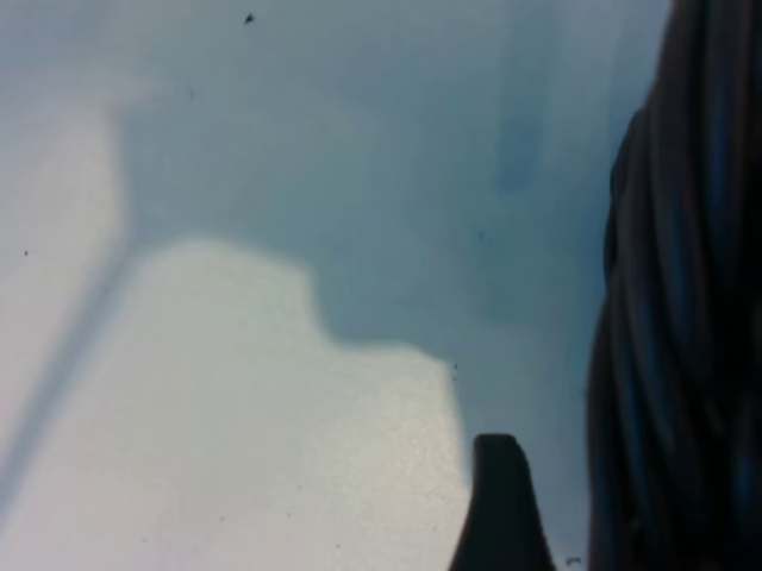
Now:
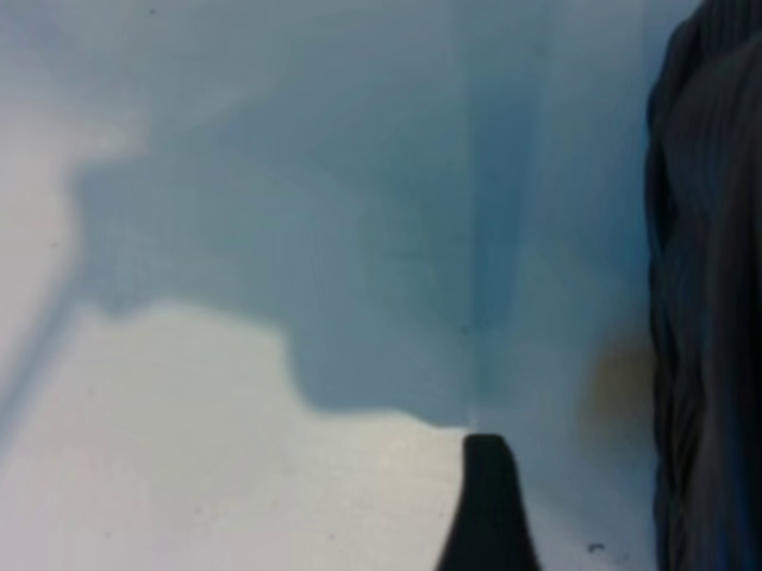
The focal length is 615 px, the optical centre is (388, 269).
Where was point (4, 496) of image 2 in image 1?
[49, 504]
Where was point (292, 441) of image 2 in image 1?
[300, 461]
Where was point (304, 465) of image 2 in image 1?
[310, 482]
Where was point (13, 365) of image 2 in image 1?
[62, 390]
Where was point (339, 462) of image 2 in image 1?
[342, 480]
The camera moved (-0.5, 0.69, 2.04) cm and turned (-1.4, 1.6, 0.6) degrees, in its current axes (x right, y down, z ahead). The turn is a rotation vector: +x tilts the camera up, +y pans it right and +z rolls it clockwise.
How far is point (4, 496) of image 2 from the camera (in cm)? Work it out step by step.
Match in image 1: (49, 504)
Lens distortion: small
Without the rotation = (49, 504) rotated by (1.4, -1.6, -0.6) degrees = (32, 494)
Disparity in x = 32 - 4 = 28 px
Pixels from centre = 32 - 388 = -356 px
Depth = (focal length × move right - pixels from centre × move ahead) / disparity = (615 × (-0.5) - (-356) × 2.04) / 28 = (-307.5 - (-726.24)) / 28 = 418.74 / 28 = 15.0 cm
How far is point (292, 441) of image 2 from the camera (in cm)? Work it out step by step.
Match in image 1: (300, 461)
Lens distortion: small
Without the rotation = (300, 461) rotated by (1.4, -1.6, -0.6) degrees = (285, 446)
Disparity in x = 285 - 292 = -7 px, too small to triangulate
Depth by eye ≈ 14.6 cm
